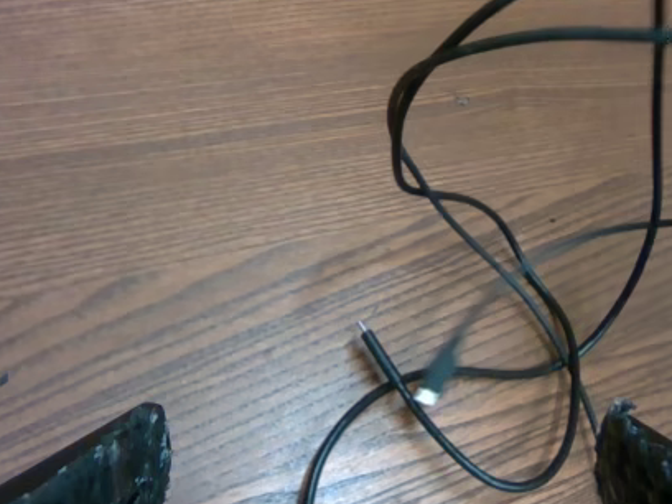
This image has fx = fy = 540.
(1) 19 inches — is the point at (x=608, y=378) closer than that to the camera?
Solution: Yes
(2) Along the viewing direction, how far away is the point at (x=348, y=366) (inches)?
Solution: 11.0 inches
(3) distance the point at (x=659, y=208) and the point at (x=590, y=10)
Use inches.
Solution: 10.0 inches
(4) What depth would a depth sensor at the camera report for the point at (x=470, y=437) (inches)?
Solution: 10.5 inches
